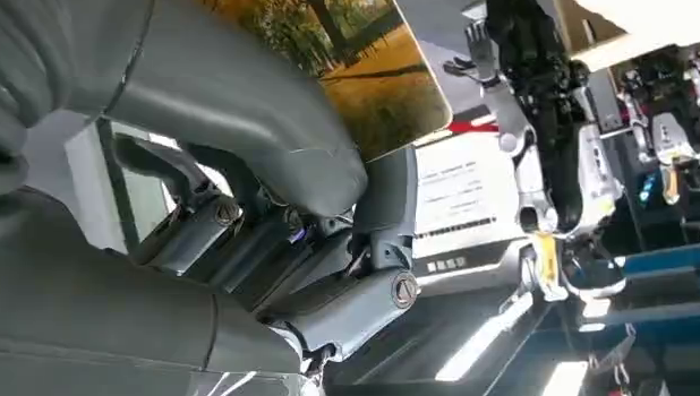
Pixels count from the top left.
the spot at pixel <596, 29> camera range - 80in
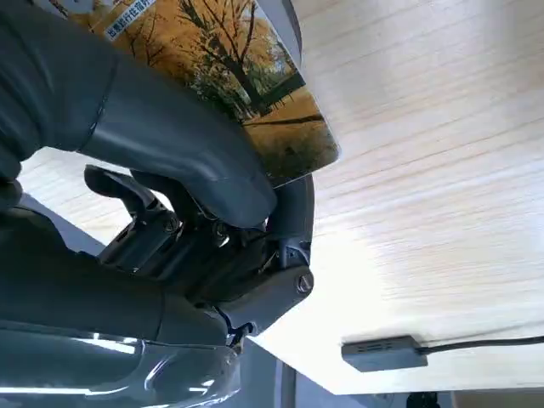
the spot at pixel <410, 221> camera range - 7in
